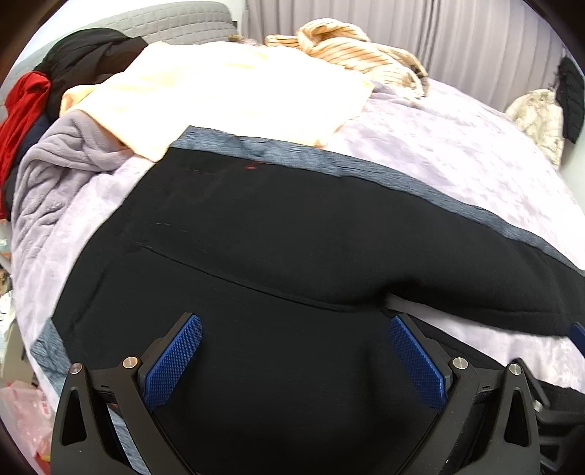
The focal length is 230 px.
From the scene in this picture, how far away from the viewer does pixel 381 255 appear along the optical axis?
14.7cm

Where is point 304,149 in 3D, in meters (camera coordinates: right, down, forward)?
(0.013, -0.122, 0.259)

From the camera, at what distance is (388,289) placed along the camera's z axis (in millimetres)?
147

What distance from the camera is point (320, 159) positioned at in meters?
0.249

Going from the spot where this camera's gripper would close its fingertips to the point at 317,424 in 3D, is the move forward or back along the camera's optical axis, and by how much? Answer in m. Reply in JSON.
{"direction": "back", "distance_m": 0.036}

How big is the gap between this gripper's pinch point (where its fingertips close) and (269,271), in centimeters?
3.6

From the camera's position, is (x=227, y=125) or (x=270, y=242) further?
(x=227, y=125)

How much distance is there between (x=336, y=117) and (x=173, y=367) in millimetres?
434

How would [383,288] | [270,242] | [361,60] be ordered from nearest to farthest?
[383,288]
[270,242]
[361,60]

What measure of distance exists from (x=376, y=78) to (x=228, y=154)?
611 mm

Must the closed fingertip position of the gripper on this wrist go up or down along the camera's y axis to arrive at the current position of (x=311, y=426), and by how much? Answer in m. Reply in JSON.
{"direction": "down", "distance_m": 0.061}

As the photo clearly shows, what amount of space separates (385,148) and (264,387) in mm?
336

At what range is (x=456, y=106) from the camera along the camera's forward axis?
581 millimetres

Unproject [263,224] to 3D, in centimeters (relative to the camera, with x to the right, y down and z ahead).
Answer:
(-2.4, -1.9, 17.6)

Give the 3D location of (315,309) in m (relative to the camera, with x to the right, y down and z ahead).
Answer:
(0.015, 0.041, 0.148)

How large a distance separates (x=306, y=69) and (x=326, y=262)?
498mm

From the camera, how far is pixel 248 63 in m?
0.332

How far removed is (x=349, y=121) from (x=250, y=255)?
1.052ft

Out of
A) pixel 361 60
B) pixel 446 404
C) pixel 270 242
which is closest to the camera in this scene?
pixel 446 404

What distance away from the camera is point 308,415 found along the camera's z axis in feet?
0.319

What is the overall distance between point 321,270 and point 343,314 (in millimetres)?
34

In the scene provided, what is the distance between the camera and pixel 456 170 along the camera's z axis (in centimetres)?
27.9

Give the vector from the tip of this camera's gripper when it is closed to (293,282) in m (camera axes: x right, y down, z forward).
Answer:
(0.000, -0.011, 0.023)

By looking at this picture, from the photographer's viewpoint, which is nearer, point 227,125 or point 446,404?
point 446,404

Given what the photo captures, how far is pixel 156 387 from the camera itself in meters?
0.061

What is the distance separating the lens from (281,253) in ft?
0.531

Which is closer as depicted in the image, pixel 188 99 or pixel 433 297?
pixel 433 297
